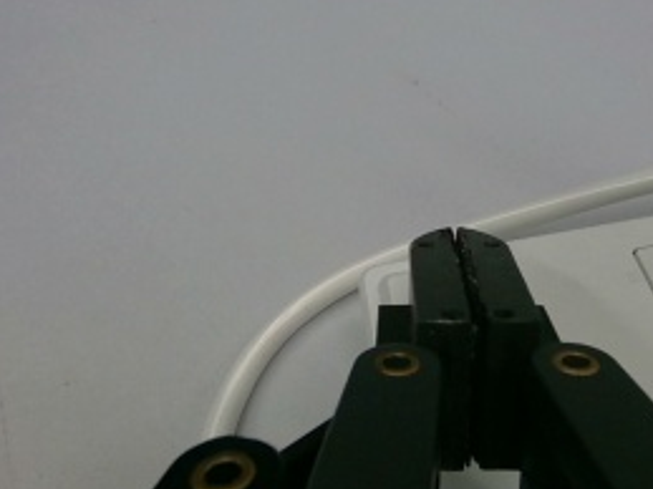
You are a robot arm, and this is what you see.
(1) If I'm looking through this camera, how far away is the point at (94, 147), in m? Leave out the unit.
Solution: 0.205
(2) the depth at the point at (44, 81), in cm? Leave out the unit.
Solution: 23.6
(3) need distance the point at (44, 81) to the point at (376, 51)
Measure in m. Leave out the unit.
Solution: 0.133
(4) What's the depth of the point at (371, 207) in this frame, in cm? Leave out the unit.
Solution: 16.8
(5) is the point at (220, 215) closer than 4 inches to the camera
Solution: no
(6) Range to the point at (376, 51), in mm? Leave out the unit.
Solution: 216
